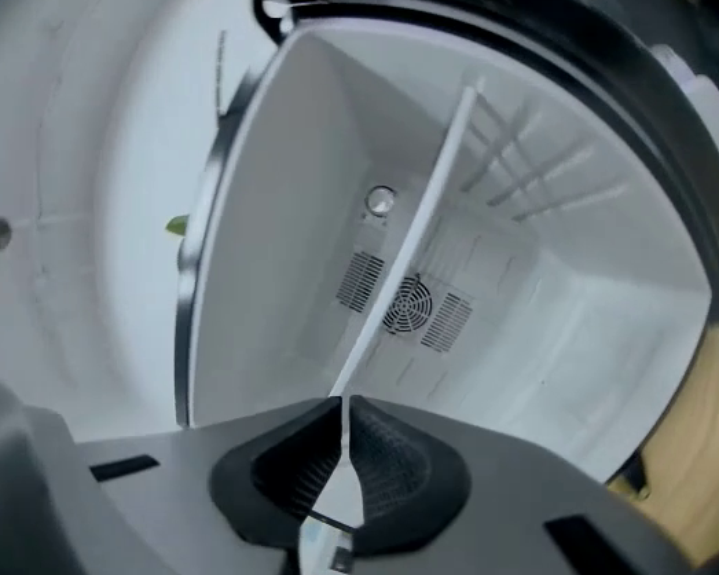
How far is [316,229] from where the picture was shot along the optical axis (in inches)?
9.08

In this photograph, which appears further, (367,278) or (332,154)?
(367,278)

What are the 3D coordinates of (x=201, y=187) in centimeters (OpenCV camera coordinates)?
(-9.7, -6.4, 10.2)

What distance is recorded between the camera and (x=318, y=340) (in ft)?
1.048

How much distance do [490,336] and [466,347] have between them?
0.042 m

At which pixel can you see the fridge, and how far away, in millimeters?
(268, 240), 161 millimeters

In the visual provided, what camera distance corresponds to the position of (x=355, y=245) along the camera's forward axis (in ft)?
0.943

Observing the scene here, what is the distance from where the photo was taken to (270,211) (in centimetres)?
14.7

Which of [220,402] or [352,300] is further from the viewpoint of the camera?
[352,300]

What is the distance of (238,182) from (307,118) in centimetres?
7.4

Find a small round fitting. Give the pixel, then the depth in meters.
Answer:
(380,201), 0.271 meters

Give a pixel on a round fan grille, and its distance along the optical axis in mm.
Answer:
(407, 303), 307 mm

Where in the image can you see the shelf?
[407,256]

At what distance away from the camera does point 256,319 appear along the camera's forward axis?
19.1 centimetres

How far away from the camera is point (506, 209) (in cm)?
23.3

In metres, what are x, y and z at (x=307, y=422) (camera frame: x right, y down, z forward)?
(-0.020, 0.053, 0.071)

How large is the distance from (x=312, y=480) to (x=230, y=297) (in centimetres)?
13.6

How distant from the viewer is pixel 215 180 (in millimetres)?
100

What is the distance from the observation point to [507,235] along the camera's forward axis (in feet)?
0.875

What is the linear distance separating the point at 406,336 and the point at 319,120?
29.5cm

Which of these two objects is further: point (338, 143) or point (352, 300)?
point (352, 300)
